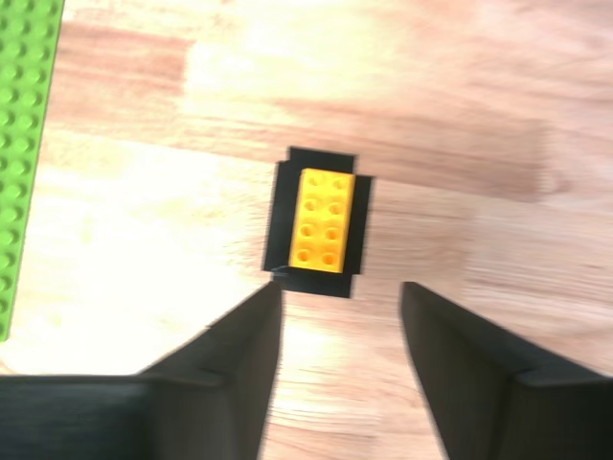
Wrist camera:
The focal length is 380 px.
Prompt: What depth would a depth sensor at the camera report for the spot at <34, 56> in centimetres?
Response: 26.7

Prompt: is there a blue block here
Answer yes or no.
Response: no

Prompt: how far away is the spot at <579, 229> from the camera in this shot
Report lengths in centimetres.
Response: 27.7

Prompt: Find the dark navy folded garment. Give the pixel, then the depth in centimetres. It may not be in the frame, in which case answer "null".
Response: null

Prompt: Checking: how far is the spot at <317, 307> from the yellow brick at pixel <323, 218> in centimetres? It may not be in the frame, in which case answer "null".
Response: 6.5

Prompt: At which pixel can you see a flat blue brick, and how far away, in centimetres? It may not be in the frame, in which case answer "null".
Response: null

